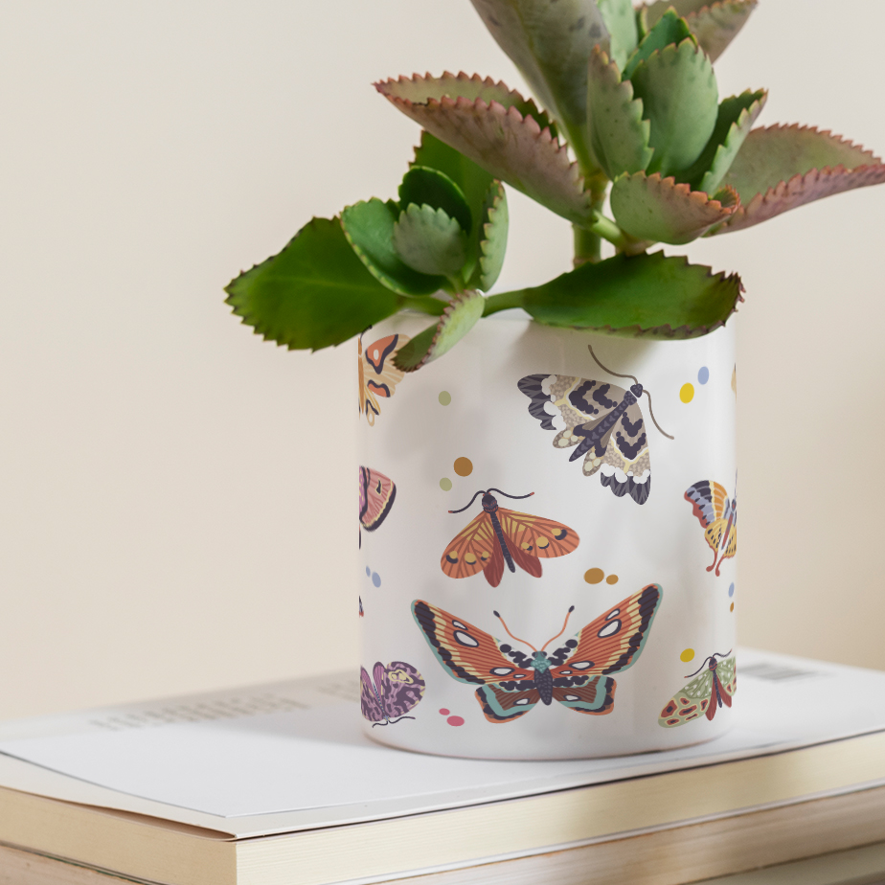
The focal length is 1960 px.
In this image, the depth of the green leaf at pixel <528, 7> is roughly 45.2 centimeters.
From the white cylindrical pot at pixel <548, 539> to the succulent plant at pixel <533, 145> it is 9.3 centimeters.
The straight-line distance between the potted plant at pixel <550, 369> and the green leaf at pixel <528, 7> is 8.4 centimeters.
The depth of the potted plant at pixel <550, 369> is 45.8 centimeters.
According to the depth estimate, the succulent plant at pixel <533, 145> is 43.6 centimeters from the camera.
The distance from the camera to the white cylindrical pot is 45.8 centimeters.
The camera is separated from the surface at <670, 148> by 44.9 centimeters.
